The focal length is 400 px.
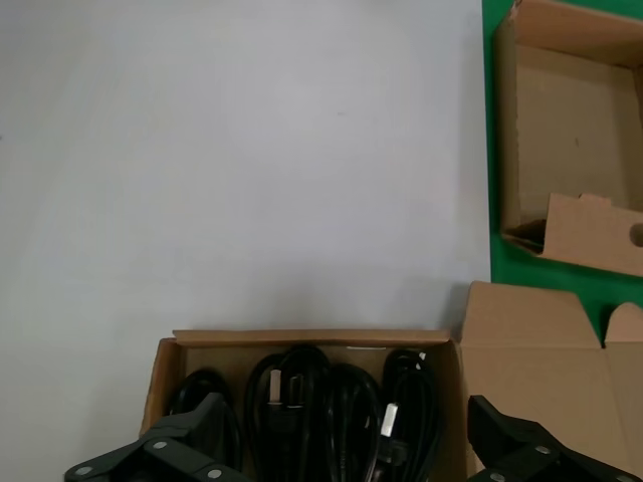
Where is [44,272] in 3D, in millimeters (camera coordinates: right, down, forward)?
(-195, 20, 272)

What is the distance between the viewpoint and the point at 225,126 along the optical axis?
1.082ft

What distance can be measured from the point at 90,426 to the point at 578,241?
36.8cm

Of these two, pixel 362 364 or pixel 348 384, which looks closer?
pixel 348 384

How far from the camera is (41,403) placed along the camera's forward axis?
0.819 feet

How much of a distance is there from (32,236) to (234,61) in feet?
0.71

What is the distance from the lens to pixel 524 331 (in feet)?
0.97

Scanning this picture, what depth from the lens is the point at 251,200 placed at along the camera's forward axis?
315mm

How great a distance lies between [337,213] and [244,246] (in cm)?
8.0

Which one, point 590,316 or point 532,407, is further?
point 590,316

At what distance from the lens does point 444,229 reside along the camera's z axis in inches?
13.33

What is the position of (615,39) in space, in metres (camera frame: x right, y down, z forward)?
(0.308, -0.215, 0.411)

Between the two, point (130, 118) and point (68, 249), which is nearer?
point (68, 249)

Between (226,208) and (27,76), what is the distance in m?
0.19

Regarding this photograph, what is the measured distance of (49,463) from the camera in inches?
9.51

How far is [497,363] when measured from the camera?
276 millimetres

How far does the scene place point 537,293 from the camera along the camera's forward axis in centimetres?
31.3
